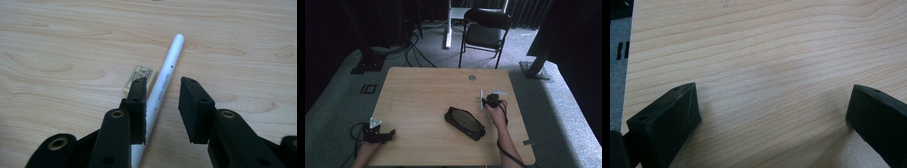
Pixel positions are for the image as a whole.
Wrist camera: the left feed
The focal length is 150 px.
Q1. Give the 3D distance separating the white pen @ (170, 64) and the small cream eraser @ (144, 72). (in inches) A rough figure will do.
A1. 1 in

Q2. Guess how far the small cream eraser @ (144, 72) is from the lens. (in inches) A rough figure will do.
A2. 6 in

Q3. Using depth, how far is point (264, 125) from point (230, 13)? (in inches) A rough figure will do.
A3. 6 in

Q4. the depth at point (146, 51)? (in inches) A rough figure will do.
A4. 7 in

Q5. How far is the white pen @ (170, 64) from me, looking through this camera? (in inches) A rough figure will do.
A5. 6 in

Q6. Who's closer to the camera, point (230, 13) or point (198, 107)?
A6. Point (198, 107)

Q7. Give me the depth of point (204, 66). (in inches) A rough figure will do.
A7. 6 in

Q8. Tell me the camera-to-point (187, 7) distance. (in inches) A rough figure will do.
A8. 8 in

